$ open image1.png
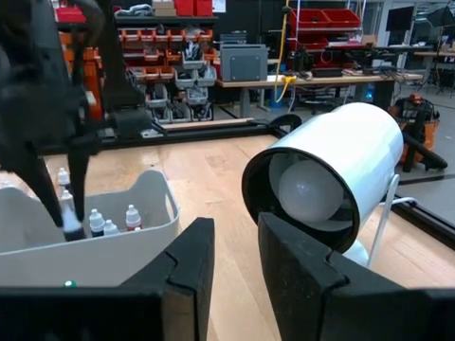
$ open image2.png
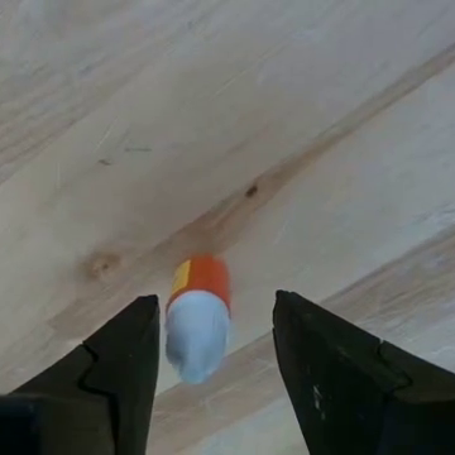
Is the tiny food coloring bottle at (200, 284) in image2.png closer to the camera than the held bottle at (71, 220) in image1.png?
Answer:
yes
